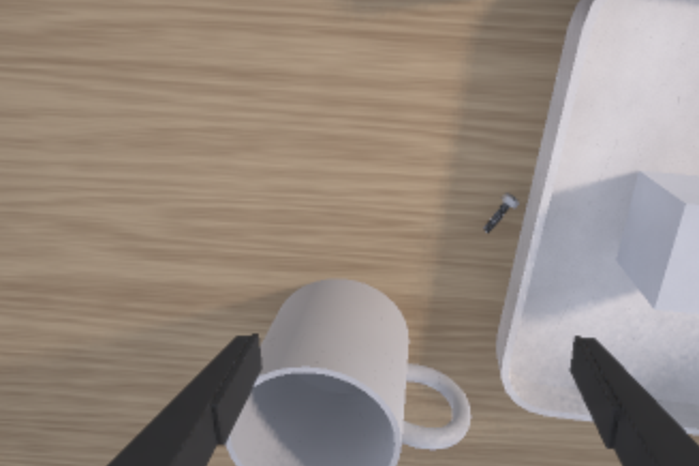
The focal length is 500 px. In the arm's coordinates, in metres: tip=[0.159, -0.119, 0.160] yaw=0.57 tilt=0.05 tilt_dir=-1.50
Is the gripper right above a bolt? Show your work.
Bolt: pixel (501, 210)
Spot straight below the gripper: (424, 173)
Offset right in the picture ≈ 0.042 m
Offset up in the picture ≈ -0.018 m
Picture right, in the arm's axes = (cos(yaw), sin(yaw)) = (cos(0.57), sin(0.57)) = (0.842, 0.540)
Picture up, in the arm's axes = (-sin(yaw), cos(yaw)) = (-0.540, 0.842)
Move = offset right × picture right + offset up × picture up = 0.042 × (0.842, 0.540) + (-0.018) × (-0.540, 0.842) = (0.045, 0.008) m
Goal = tip + move = (0.159, -0.119) + (0.045, 0.008) = (0.204, -0.111) m
Distance to move = √(0.045² + 0.008²) = 0.046 m
Lined up (within 0.02 m)? 0.046 ≥ 0.02, so no
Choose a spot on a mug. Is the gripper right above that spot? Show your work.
Mug: pixel (332, 417)
Spot straight below the gripper: (424, 173)
Offset right in the picture ≈ -0.053 m
Offset up in the picture ≈ -0.143 m
Picture right, in the arm's axes = (cos(yaw), sin(yaw)) = (cos(0.57), sin(0.57)) = (0.842, 0.540)
Picture up, in the arm's axes = (-sin(yaw), cos(yaw)) = (-0.540, 0.842)
Move = offset right × picture right + offset up × picture up = -0.053 × (0.842, 0.540) + (-0.143) × (-0.540, 0.842) = (0.033, -0.149) m
Goal = tip + move = (0.159, -0.119) + (0.033, -0.149) = (0.192, -0.268) m
Distance to move = √(0.033² + (-0.149)²) = 0.153 m
Lined up (within 0.02 m)? 0.153 ≥ 0.02, so no
